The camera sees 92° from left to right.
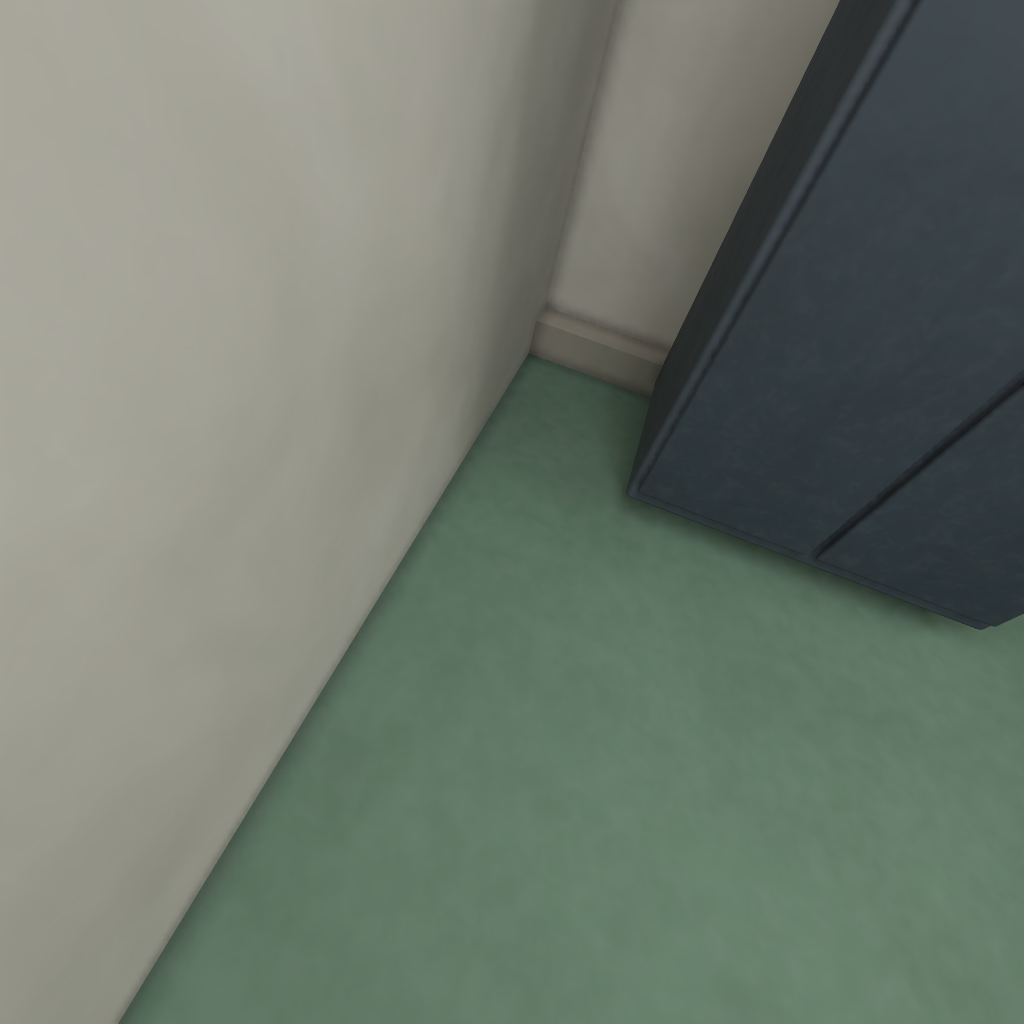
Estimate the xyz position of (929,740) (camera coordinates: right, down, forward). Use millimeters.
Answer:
(875, 479, 1037)

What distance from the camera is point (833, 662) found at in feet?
3.654

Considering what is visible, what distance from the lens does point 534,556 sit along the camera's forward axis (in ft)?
3.770

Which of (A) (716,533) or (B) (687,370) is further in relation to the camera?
(A) (716,533)

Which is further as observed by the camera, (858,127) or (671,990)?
(671,990)

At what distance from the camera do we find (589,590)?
1.118 metres

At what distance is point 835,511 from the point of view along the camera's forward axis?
1.045 meters

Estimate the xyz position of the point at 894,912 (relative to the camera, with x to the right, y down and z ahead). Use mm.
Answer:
(642, 672, 831)

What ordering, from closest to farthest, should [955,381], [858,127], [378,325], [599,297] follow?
[378,325] < [858,127] < [955,381] < [599,297]

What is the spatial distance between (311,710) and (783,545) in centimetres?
106.3

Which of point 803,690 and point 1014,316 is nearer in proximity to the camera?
point 1014,316

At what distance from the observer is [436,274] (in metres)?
0.686

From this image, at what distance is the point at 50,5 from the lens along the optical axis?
0.205 meters

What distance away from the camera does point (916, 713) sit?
107.1 centimetres

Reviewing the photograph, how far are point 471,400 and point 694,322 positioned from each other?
22.48 inches

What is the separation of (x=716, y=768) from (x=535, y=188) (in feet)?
3.879

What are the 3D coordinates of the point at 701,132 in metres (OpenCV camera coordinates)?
(0.453, -0.908, 1.184)

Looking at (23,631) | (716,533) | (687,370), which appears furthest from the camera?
(716,533)

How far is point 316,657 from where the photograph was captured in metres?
0.798

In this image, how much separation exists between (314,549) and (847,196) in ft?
2.835

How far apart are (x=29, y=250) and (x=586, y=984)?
3.235 ft

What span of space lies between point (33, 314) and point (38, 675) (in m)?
0.228

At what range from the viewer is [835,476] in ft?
3.239
